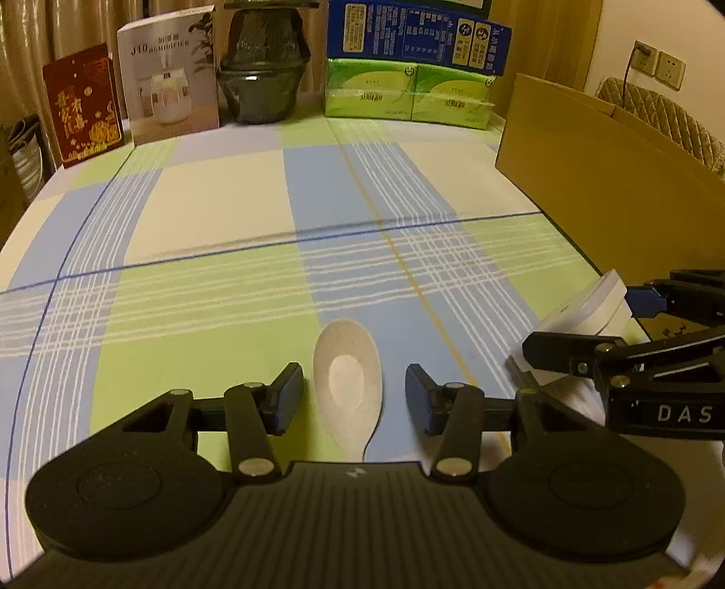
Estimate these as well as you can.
I'm wondering how far the humidifier carton at x=168, y=77 is from pixel x=244, y=105.
(a) 0.119 m
(b) 0.061 m
a
Tell me: the dark pot at x=263, y=68 or pixel x=450, y=375, which is nearer the camera?
(a) pixel x=450, y=375
(b) the dark pot at x=263, y=68
a
What distance separates pixel x=353, y=278 from the camera?
(a) 1.038 m
(b) 0.230 m
(c) 0.108 m
(d) 0.489 m
b
Can you tell how far the cream spoon at x=349, y=376 is from the camera?
(a) 0.267 m
(b) 0.155 m
b
